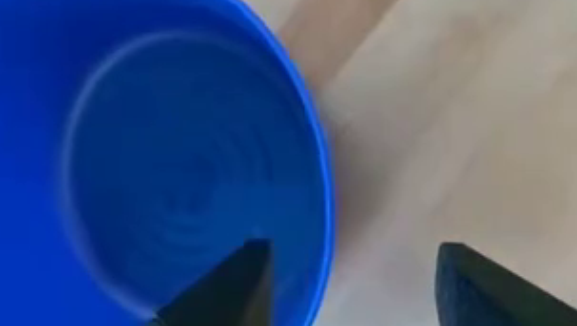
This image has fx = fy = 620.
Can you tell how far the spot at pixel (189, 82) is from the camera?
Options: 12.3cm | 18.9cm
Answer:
18.9cm
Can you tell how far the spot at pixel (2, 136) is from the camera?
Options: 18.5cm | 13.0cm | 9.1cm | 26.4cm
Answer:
18.5cm
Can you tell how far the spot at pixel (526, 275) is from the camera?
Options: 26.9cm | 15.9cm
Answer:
15.9cm
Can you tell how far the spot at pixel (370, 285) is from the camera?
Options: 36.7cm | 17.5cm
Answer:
17.5cm
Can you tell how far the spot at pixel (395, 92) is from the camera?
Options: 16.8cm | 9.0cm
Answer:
16.8cm
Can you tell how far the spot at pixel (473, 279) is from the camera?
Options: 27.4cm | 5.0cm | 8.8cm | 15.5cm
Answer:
8.8cm
